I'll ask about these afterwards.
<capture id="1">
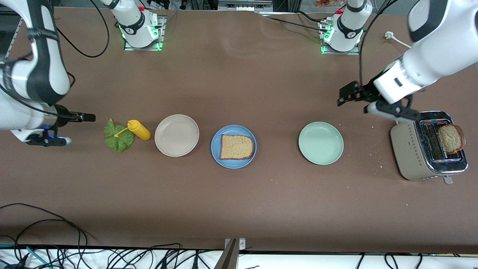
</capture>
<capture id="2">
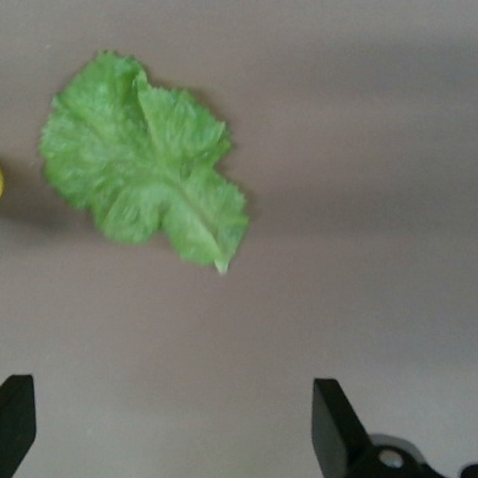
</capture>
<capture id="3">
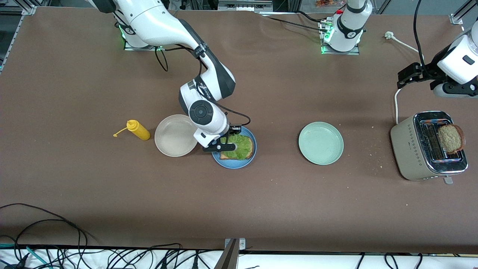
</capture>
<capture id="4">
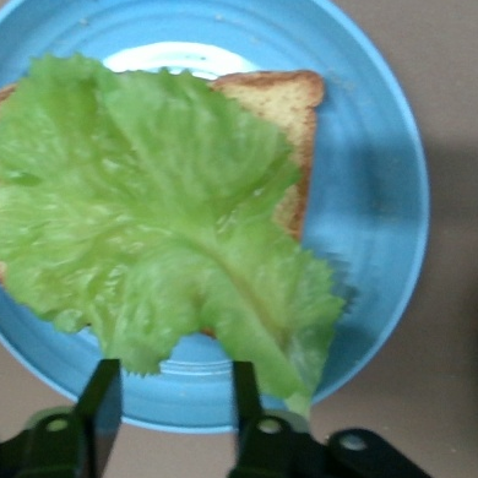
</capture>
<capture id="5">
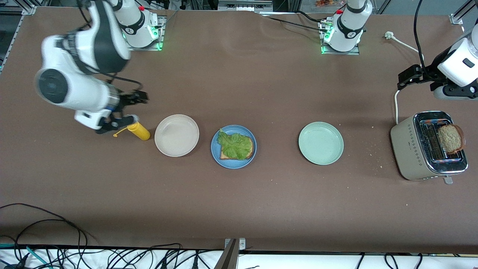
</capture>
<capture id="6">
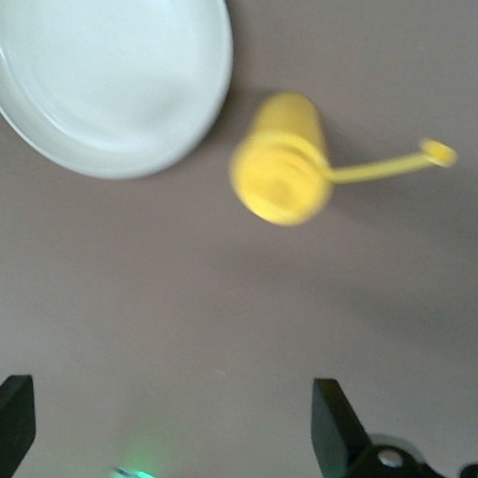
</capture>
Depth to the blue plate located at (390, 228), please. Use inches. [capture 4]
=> The depth is 7.1 inches.
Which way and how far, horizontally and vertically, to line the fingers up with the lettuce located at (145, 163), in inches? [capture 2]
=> 1.2 inches to the left and 3.0 inches up to line up with the lettuce located at (145, 163).
